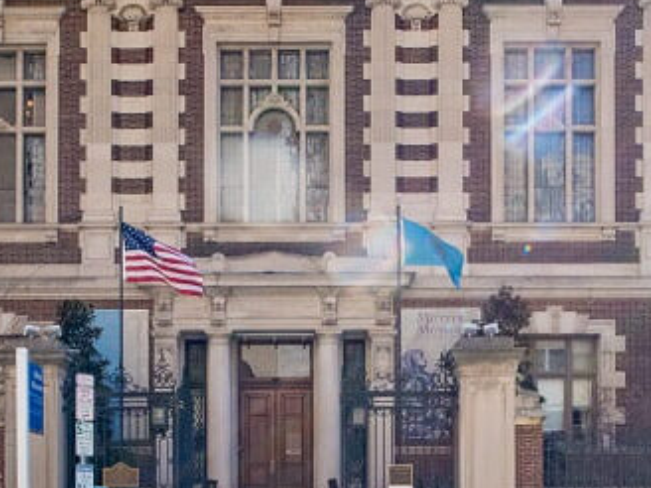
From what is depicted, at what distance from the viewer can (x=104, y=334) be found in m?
34.6

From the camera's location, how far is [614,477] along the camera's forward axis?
98.6 ft

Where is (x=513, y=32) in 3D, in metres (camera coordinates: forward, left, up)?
(35.16, -3.49, 3.93)

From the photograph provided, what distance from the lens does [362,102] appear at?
35001mm

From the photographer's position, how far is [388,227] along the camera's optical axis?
34707 mm

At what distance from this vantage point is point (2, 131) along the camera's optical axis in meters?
35.2

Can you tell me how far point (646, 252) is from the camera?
3489 centimetres

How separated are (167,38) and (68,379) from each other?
840cm

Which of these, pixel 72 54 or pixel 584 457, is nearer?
pixel 584 457

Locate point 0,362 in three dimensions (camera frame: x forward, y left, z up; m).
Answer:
(27.43, 4.73, -1.72)

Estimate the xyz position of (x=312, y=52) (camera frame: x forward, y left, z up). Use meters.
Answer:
(35.43, 0.24, 3.60)

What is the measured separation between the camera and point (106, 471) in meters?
27.8

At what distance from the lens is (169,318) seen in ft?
114

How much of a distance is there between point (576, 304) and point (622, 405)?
203cm

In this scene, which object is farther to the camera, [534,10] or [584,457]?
[534,10]

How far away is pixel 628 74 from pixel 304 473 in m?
9.52

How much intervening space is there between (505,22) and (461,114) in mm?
1903

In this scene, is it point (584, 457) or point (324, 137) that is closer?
point (584, 457)

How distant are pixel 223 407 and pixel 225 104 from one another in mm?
5684

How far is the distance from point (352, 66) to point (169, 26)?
11.4ft
